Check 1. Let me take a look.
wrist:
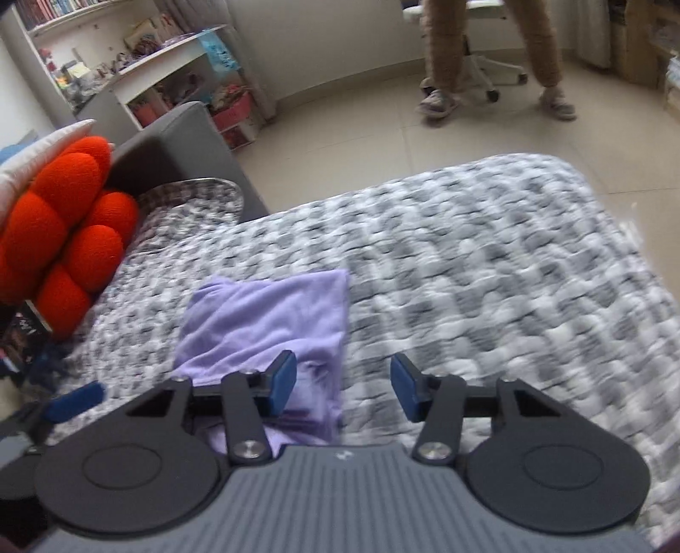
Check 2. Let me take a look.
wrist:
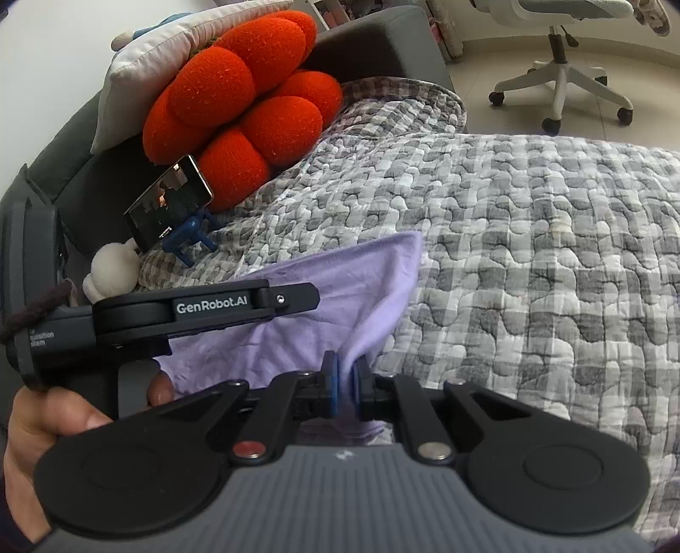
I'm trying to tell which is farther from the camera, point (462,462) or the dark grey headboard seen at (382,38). the dark grey headboard seen at (382,38)
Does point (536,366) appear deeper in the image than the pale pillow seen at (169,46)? no
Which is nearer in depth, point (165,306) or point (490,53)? point (165,306)
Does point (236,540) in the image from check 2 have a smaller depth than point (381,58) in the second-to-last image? yes
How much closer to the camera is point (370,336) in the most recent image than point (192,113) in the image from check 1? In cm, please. 37.4 cm
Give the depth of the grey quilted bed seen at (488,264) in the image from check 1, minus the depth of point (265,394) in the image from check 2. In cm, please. 11.3 cm
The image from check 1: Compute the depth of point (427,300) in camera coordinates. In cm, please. 20.0 cm
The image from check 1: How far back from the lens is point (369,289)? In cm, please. 22.4 cm
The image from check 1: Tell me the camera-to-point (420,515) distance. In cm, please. 4.1 cm
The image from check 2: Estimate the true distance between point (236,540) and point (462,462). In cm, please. 4.5 cm
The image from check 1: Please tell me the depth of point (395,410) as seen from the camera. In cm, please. 16.7 cm
